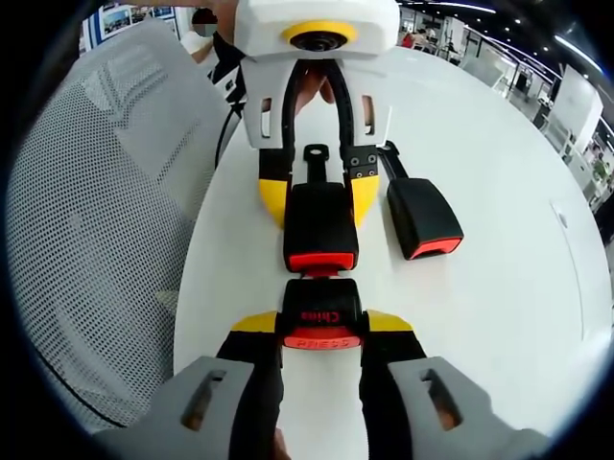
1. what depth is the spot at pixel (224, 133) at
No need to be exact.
10 inches
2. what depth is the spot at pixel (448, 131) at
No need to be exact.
11 inches
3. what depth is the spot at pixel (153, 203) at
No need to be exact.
6 inches
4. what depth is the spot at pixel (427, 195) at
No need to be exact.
6 inches
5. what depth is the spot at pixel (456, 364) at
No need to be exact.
4 inches
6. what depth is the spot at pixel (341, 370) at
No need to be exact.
4 inches
